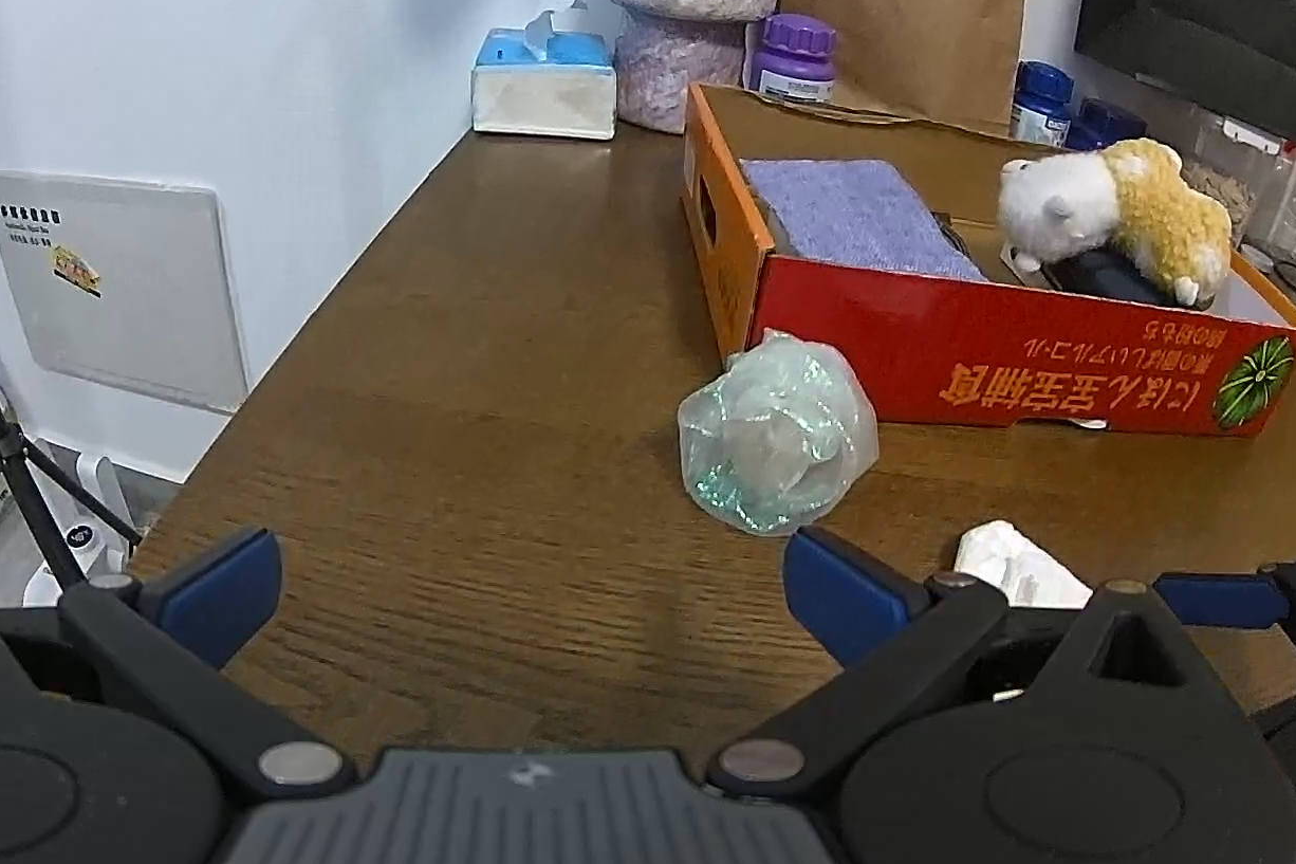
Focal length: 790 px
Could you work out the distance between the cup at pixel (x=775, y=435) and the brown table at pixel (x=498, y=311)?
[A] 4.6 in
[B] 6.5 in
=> B
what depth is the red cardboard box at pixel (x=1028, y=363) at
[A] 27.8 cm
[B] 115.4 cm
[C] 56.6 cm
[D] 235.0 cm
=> A
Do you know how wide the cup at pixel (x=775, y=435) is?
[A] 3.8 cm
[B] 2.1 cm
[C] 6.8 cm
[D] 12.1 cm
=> C
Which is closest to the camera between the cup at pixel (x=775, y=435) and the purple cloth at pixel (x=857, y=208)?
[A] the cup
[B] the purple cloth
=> A
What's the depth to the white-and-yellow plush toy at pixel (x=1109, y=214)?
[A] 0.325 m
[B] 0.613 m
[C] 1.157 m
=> A
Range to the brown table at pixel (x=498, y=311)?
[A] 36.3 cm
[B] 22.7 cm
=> A
